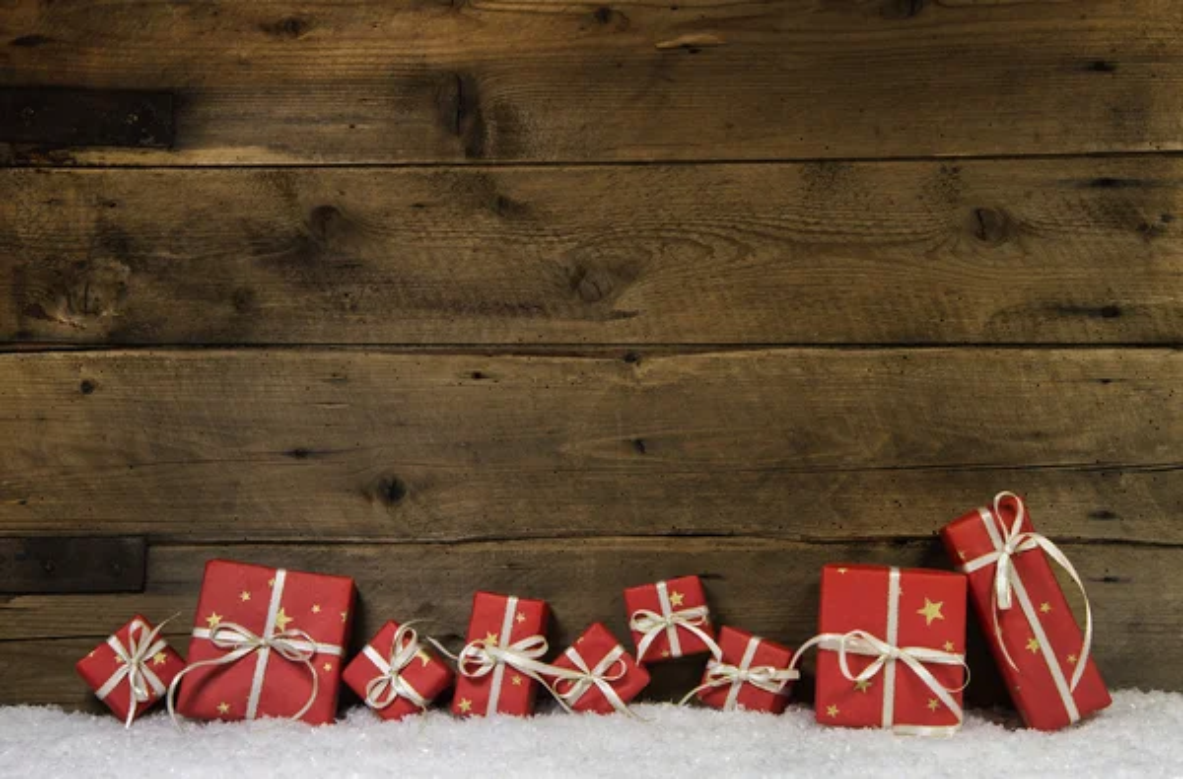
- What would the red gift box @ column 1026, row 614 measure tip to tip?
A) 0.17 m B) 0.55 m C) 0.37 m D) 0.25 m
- A
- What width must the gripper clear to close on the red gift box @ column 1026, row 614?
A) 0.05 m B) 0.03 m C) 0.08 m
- C
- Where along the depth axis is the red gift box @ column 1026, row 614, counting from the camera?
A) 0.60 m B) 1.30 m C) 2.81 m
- B
